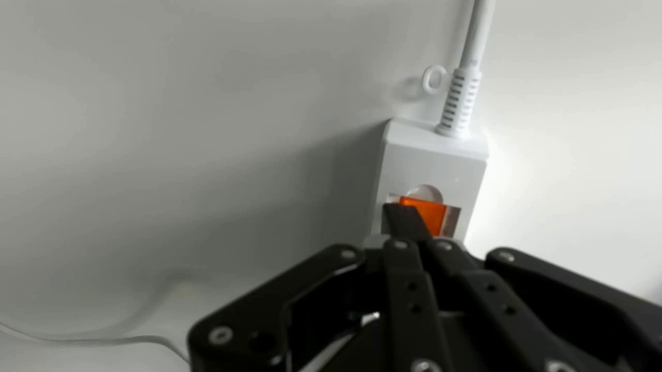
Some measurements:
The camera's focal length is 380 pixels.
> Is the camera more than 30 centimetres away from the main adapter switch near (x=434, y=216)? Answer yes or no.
No.
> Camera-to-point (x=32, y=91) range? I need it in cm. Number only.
25.2
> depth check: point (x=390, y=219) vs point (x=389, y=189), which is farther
point (x=389, y=189)
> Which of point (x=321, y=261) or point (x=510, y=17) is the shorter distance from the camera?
point (x=321, y=261)
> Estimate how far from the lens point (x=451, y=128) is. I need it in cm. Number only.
17.3
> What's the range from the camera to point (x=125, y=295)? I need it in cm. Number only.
31.8
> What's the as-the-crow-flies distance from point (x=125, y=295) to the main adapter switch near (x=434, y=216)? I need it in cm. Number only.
27.3
